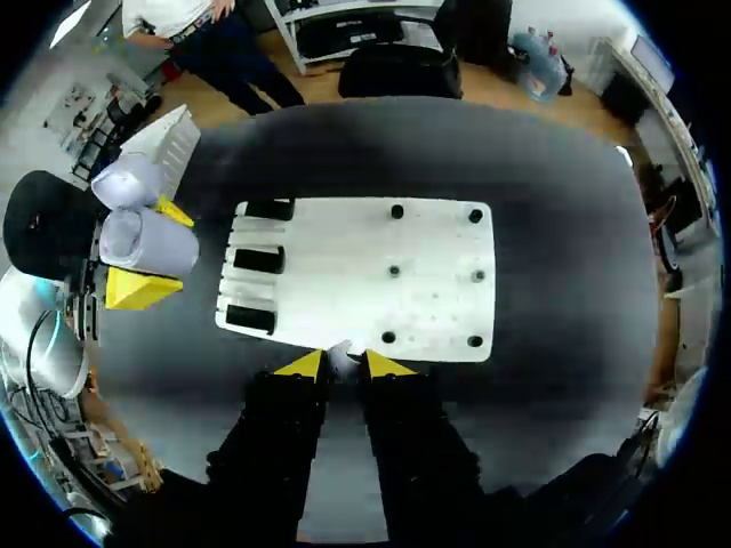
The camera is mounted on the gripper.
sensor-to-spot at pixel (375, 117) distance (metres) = 0.282
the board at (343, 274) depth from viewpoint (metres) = 0.233
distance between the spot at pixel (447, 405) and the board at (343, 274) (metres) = 0.166
